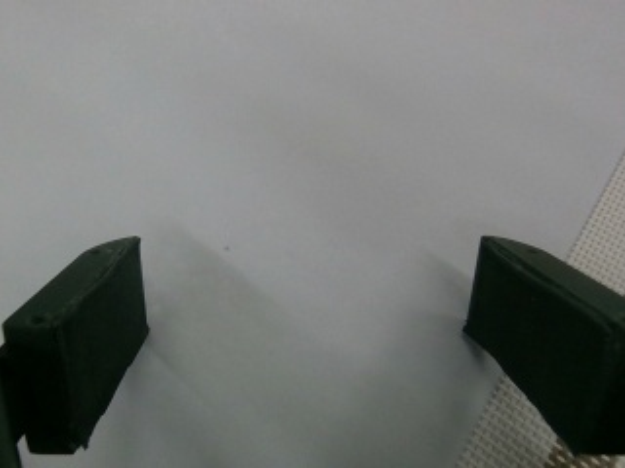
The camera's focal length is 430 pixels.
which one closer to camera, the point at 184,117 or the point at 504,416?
point at 504,416

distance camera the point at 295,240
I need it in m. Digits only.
0.113

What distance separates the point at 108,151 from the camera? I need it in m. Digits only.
0.120

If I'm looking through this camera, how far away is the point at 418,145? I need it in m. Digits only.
0.125

